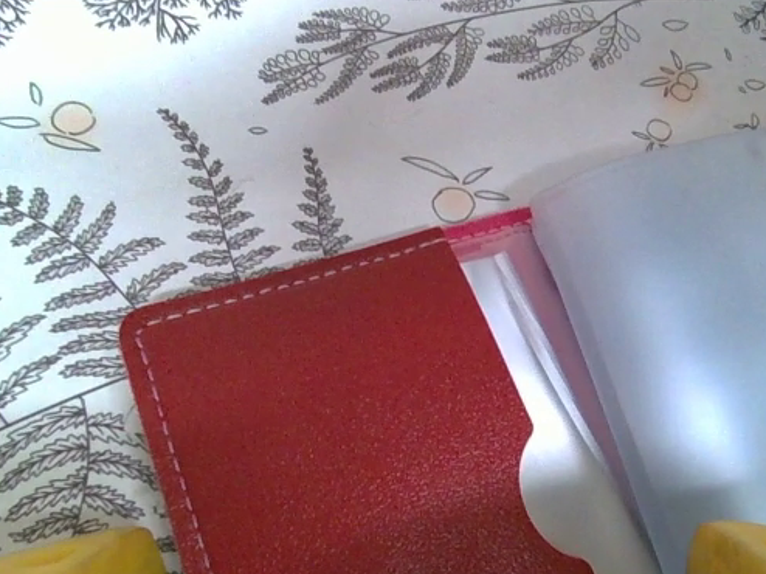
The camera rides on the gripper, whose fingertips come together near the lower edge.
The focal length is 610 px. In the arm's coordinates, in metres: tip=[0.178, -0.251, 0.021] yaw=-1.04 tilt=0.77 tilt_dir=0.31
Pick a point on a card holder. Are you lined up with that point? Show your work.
Card holder: at (365, 464)
Going straight down, the gripper lands at: (443, 546)
Gap right in the image ≈ -0.013 m
Gap up in the image ≈ 0.012 m
Image right, in the arm's axes = (cos(yaw), sin(yaw)) = (cos(-1.04), sin(-1.04)) = (0.506, -0.862)
Image up, in the arm's axes = (-sin(yaw), cos(yaw)) = (0.862, 0.506)
Move = gap right × image right + gap up × image up = -0.013 × (0.506, -0.862) + 0.012 × (0.862, 0.506) = (0.004, 0.017) m
Goal = tip + move = (0.178, -0.251) + (0.004, 0.017) = (0.182, -0.234) m
Distance to move = √(0.004² + 0.017²) = 0.017 m
Lined up (within 0.02 m)? 0.017 < 0.02, so yes
